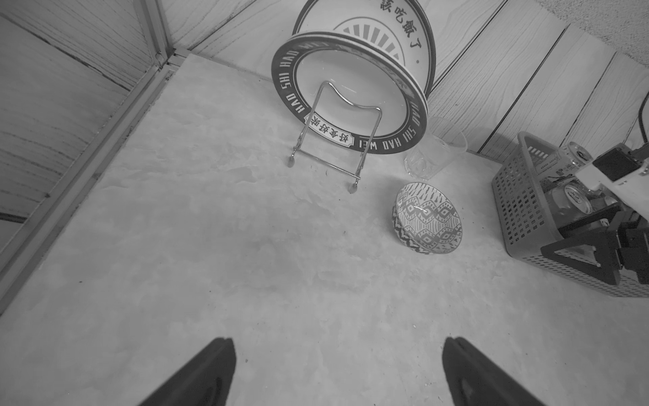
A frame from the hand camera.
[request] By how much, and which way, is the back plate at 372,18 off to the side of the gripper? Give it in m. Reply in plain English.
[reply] From here, 0.050 metres right.
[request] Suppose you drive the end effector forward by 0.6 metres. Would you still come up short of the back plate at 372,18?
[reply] No
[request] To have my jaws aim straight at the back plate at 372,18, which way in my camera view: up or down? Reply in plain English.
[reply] Up, in its own frame.
